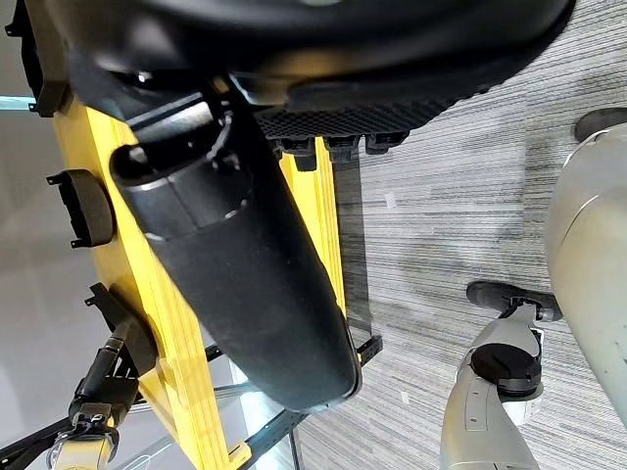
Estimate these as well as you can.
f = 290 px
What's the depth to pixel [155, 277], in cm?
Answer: 46.6cm
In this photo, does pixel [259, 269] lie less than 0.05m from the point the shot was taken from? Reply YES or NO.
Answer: NO
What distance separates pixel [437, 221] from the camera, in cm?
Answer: 73.1cm
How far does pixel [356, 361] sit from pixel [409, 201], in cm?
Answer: 71.5cm
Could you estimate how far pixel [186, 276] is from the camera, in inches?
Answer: 2.7in
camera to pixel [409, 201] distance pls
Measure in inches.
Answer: 30.2in
